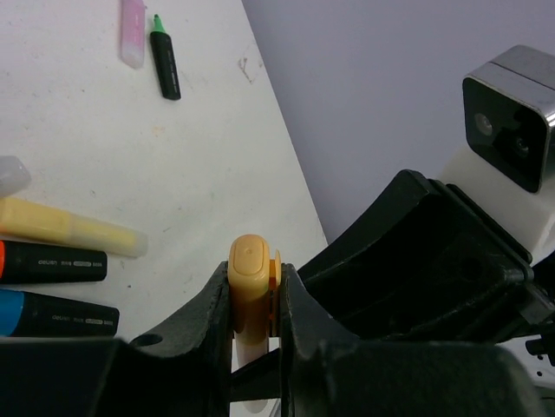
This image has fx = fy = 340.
Query: From the camera, how far is the surface at column 180, row 172?
Options: 7 inches | 15 inches
Result: 15 inches
Query: Distance, the surface at column 180, row 172 to the surface at column 365, row 63?
Options: 17 inches | 29 inches
Result: 17 inches
Query: I'm trying to tell which is farther from the camera, the surface at column 506, row 332 or the surface at column 111, row 117.
Options: the surface at column 111, row 117 | the surface at column 506, row 332
Result: the surface at column 111, row 117
Query: So how far is the surface at column 375, row 337 from the surface at column 506, row 332?
Options: 1 inch | 2 inches
Result: 2 inches
